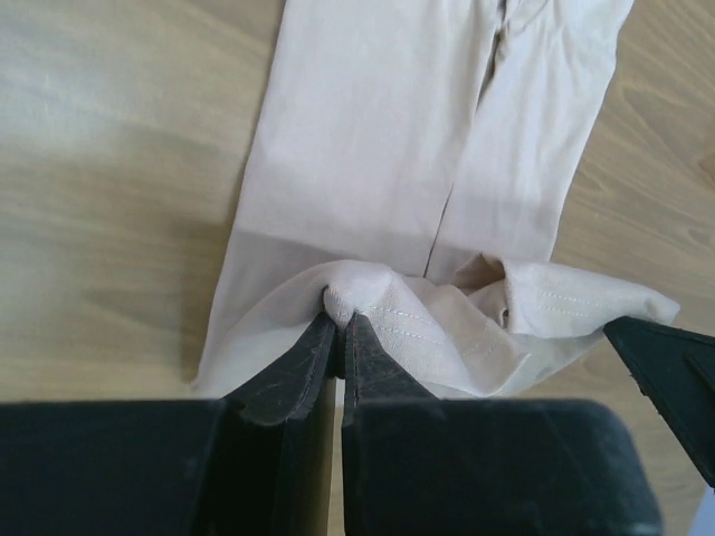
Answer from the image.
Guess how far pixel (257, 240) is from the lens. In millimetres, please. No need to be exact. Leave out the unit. 224
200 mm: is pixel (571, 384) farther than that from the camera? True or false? true
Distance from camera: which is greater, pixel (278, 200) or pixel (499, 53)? pixel (499, 53)
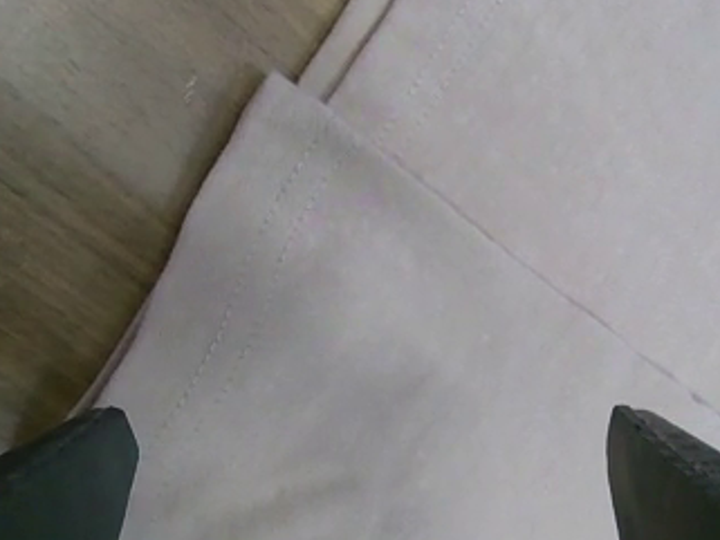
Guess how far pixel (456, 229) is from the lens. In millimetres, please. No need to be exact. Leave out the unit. 206
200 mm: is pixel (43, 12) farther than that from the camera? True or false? false
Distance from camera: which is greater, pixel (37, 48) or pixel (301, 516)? pixel (301, 516)
